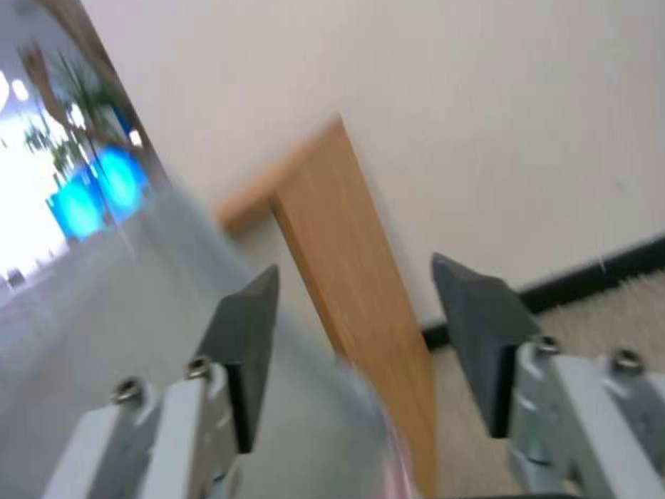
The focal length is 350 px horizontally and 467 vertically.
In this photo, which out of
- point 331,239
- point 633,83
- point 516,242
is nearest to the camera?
point 331,239

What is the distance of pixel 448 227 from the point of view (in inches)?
27.81

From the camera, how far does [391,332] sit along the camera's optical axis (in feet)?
1.874

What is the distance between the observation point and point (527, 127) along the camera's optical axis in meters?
0.620

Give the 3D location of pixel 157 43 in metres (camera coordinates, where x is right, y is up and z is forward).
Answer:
(-0.354, 0.315, 0.705)

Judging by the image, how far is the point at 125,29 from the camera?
28.01 inches

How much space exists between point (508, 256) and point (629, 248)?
0.689ft

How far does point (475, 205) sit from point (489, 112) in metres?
0.134

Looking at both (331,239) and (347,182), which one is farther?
(347,182)

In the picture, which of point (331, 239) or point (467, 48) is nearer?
point (331, 239)

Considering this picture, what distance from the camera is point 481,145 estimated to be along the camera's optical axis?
64.4 cm

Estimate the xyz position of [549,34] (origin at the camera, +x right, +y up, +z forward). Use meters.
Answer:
(0.356, 0.265, 0.569)

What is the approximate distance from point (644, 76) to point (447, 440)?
1.831 ft

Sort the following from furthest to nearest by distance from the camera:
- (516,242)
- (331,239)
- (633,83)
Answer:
(516,242) > (633,83) > (331,239)

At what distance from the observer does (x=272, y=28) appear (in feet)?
2.136

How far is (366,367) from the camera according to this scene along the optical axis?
0.442 m

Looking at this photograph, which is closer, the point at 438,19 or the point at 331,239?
the point at 331,239

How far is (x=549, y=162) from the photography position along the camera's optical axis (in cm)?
63.0

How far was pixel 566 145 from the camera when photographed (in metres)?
0.616

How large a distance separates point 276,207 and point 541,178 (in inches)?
20.82

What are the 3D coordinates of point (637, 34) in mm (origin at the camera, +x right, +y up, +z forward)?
(480, 254, 546)

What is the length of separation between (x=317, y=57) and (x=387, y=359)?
42.8 cm

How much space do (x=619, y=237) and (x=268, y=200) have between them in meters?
0.671
